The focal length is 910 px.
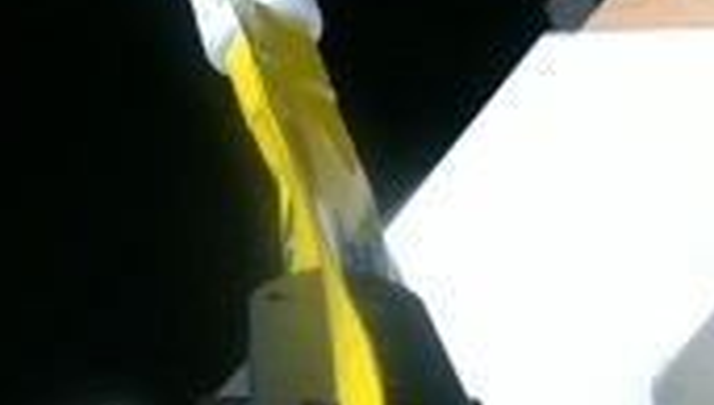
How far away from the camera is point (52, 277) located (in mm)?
1087

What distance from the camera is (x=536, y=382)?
1.351 ft

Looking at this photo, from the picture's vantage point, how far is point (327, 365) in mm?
90

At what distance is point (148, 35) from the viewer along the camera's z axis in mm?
1113

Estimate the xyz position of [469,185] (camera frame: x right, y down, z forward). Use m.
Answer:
(0.064, -0.008, 0.548)

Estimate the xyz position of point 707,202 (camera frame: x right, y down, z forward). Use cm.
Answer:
(15.5, 0.2, 43.3)

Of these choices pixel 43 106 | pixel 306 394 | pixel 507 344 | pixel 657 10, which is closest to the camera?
pixel 306 394

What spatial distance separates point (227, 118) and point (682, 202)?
0.821 meters

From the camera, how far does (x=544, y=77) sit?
58.2cm

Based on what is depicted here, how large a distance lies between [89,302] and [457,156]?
0.689 meters

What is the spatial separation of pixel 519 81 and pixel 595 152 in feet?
0.356

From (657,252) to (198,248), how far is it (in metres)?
0.842

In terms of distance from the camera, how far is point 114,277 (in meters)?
1.132

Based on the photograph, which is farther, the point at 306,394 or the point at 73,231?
the point at 73,231

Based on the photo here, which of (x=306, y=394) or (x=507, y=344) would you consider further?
(x=507, y=344)

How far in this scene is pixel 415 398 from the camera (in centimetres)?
8.0

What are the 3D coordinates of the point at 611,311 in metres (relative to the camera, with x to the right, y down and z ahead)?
(0.111, 0.049, 0.417)

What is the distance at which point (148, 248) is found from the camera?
3.784 ft

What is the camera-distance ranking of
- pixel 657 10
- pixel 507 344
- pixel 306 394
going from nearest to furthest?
1. pixel 306 394
2. pixel 507 344
3. pixel 657 10

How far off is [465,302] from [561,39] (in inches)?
8.24

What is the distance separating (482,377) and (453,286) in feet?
0.234

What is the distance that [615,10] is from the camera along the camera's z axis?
599 millimetres
